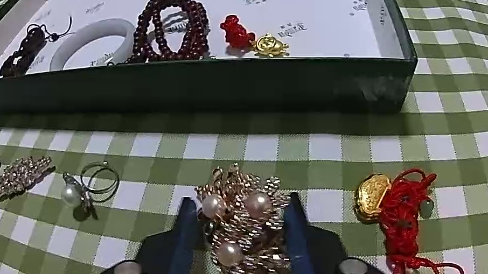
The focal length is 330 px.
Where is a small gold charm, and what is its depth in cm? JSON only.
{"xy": [372, 188], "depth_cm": 12.4}
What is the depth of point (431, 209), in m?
0.12
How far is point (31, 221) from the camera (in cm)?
14.0
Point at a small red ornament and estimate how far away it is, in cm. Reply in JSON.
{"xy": [237, 37], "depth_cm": 18.7}
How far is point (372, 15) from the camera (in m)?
0.19
